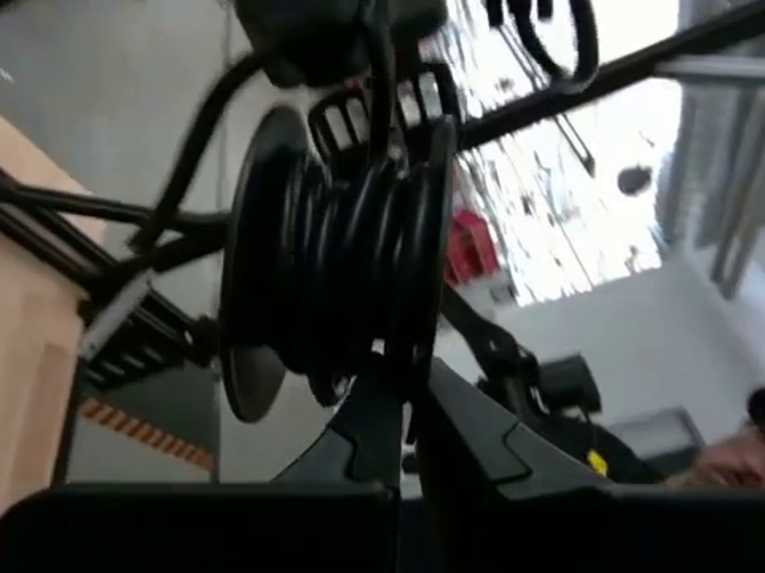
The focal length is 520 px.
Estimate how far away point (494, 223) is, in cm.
364.7
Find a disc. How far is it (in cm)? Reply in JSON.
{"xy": [246, 296], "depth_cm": 10.7}
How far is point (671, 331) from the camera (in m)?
3.014
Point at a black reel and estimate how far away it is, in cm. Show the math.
Location: (335, 253)
Edges: (225, 258), (439, 278)
Apparent span = √((439 - 225)² + (278 - 258)²) = 215 px
Real span ≈ 4.3 cm
Depth = focal length × real span / apparent span = 520 × 4.3 / 215 = 10.4 cm
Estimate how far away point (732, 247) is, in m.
3.051
